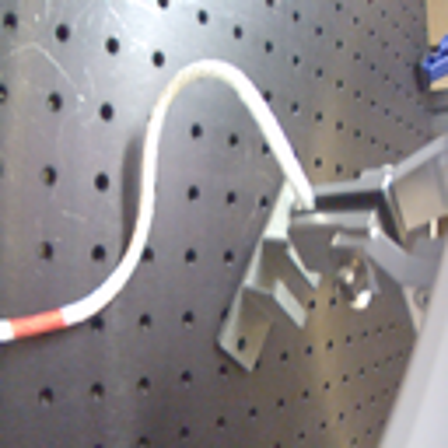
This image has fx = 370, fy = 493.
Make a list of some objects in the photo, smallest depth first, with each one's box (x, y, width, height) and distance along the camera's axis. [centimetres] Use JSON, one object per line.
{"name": "metal bracket", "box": [217, 182, 101, 189], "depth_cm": 19.2}
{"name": "blue plastic object", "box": [420, 35, 28, 53], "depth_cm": 33.4}

